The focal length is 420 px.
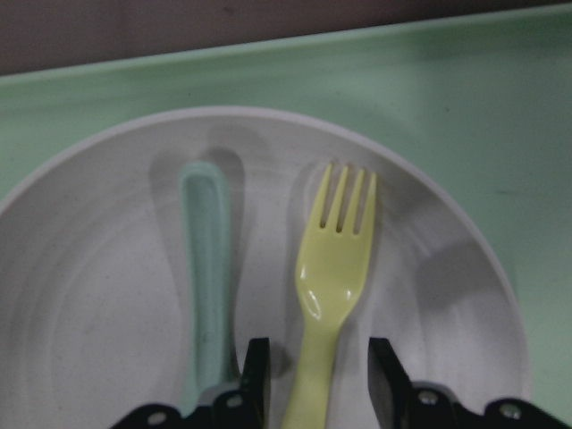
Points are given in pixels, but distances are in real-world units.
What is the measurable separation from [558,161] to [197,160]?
0.436 feet

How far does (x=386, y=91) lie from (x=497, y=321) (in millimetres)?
95

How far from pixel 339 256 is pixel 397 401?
0.162ft

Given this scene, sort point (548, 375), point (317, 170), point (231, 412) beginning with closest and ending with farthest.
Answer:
point (231, 412)
point (317, 170)
point (548, 375)

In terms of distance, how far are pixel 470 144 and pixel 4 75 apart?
171 millimetres

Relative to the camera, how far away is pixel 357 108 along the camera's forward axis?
0.15m

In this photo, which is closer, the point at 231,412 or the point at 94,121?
the point at 231,412

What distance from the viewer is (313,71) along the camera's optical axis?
14.9 centimetres

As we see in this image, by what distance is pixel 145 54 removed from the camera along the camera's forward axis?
149 mm

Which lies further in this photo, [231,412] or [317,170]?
[317,170]

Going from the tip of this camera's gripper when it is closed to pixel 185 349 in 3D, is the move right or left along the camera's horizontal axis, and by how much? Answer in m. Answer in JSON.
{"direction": "left", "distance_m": 0.050}

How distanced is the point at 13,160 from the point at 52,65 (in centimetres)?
3.7

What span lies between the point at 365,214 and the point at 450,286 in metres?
0.04

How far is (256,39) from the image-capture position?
0.489 ft

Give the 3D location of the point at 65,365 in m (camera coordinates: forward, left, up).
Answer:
(0.155, 0.083, -0.057)

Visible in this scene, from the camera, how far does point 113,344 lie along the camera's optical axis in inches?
6.09

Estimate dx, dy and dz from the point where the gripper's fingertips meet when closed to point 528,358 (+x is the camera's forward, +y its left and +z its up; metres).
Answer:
(0.002, -0.083, 0.001)

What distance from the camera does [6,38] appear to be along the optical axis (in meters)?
0.15

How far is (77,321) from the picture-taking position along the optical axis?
6.01 inches

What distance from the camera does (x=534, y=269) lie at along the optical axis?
16.0 cm

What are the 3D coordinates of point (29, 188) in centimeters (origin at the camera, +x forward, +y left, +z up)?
(12.4, 7.7, 0.8)

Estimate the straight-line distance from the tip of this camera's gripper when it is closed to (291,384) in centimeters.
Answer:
1.3

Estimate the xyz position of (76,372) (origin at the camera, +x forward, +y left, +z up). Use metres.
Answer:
(0.155, 0.079, -0.059)

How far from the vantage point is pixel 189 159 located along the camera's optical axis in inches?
5.50

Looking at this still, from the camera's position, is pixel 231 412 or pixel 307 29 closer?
pixel 231 412

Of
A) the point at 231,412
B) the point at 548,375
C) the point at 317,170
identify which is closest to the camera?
the point at 231,412
